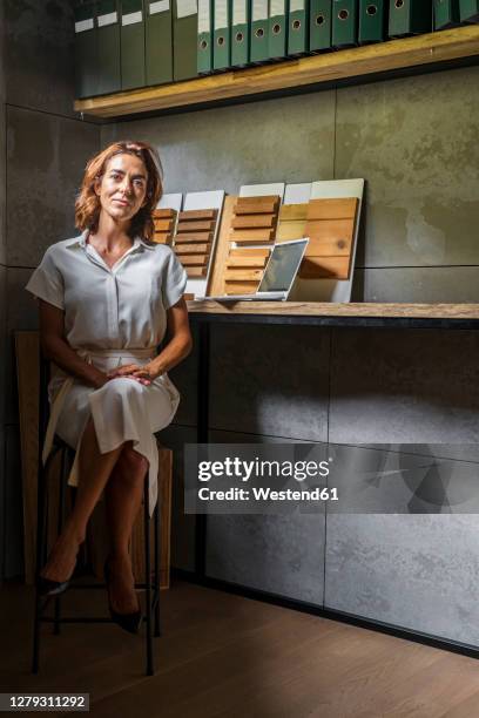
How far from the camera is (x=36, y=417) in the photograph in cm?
371

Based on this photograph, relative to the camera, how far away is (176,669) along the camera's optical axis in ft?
9.31

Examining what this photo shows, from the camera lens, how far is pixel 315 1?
295 centimetres

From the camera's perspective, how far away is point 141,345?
3.06 m

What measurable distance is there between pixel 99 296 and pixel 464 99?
138 centimetres

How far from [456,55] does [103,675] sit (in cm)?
224

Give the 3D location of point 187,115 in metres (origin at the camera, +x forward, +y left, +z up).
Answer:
(3.76, 0.22, 1.02)

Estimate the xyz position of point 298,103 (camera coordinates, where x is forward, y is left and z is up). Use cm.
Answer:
(341, -22, 97)

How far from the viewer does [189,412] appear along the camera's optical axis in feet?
12.4

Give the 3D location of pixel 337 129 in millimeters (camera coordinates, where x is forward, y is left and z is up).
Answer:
(3299, -359, 841)

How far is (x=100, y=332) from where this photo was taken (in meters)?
3.02

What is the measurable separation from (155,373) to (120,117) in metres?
1.52

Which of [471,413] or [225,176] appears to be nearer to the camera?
[471,413]

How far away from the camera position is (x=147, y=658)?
2.81 m

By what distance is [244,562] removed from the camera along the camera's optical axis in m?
3.63

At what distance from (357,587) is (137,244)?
4.83 ft

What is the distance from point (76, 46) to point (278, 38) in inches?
45.0

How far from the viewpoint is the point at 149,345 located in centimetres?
310

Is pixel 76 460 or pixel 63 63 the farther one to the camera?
pixel 63 63

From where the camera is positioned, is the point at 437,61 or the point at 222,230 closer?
the point at 437,61

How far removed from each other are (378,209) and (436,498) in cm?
103
